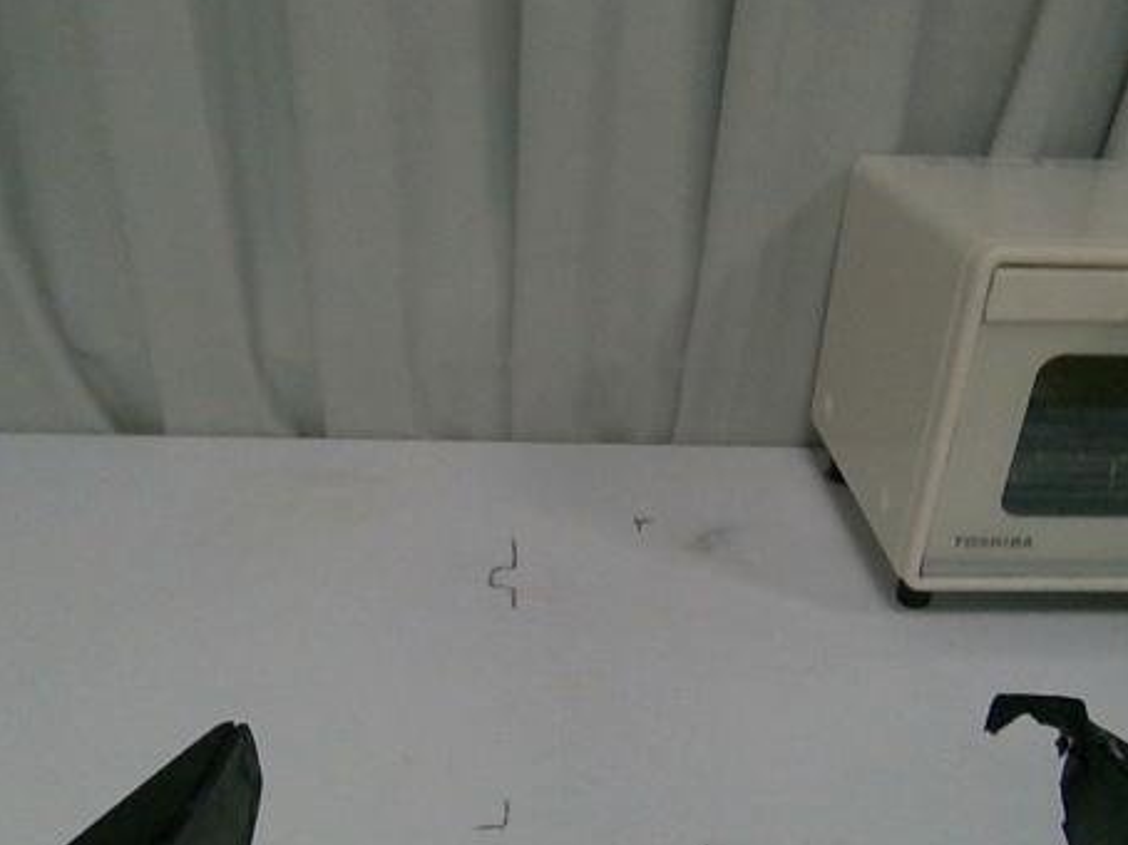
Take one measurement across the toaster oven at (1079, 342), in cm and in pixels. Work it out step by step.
True span ≈ 23.5 cm
Opposite edges: (1079, 165), (1079, 590)
Span in pixels = 590 − 165 = 425 px
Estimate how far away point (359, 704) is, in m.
0.486
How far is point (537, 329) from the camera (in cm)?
63.2
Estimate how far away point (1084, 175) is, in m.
0.542
